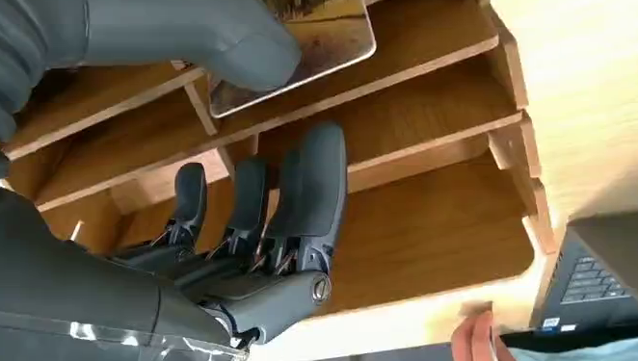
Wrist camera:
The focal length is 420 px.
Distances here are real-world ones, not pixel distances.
* **point (598, 125) → point (510, 12) length:** 117 millimetres
* **distance camera to point (571, 157):** 310 millimetres
* **point (598, 125) distance to camera:** 288 millimetres
* **measured depth of point (598, 121):** 286 millimetres
* **point (624, 44) distance from lens:** 244 millimetres
